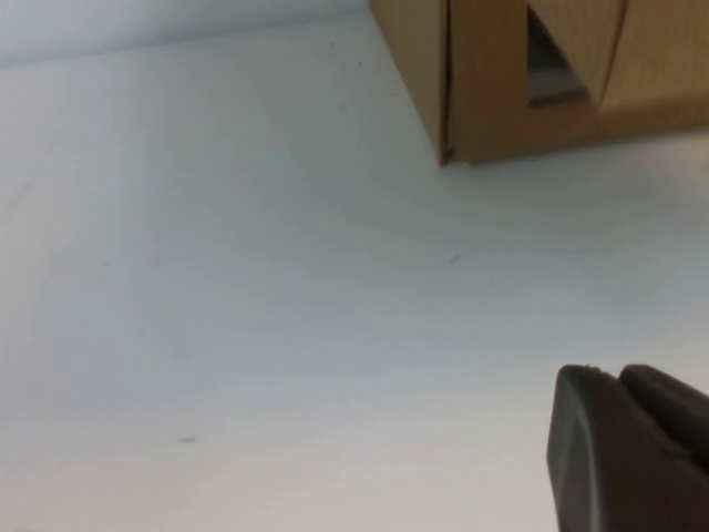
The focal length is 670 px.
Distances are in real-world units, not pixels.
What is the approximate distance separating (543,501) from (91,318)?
243 millimetres

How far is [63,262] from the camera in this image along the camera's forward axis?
1.333 ft

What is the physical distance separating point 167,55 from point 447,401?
52.0 centimetres

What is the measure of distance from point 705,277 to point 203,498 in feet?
0.868

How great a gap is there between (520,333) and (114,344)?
20.2cm

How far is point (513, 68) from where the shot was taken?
0.405 meters

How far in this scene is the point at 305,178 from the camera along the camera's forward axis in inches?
18.10

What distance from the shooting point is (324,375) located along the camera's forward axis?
314mm

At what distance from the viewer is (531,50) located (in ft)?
1.337

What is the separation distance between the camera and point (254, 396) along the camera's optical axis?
0.307m

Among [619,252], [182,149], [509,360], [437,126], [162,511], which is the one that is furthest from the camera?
[182,149]

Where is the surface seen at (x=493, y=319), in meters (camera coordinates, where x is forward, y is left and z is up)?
(0.334, -0.071, -0.023)

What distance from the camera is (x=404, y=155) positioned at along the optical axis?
47.3 cm

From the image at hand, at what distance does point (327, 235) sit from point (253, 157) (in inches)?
4.76

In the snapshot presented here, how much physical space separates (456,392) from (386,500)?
6.2 centimetres

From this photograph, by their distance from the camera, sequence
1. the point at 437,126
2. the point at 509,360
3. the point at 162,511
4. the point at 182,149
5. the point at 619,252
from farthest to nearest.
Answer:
1. the point at 182,149
2. the point at 437,126
3. the point at 619,252
4. the point at 509,360
5. the point at 162,511

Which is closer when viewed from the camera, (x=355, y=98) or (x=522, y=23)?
(x=522, y=23)

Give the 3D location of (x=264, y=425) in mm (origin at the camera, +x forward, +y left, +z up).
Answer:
(293, 37, -66)

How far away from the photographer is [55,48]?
69.3 cm

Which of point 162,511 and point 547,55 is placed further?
point 547,55

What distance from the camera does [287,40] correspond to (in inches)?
26.92

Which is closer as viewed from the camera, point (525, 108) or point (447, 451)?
point (447, 451)

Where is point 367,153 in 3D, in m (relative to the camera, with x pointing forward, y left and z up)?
(0.480, -0.012, 0.085)
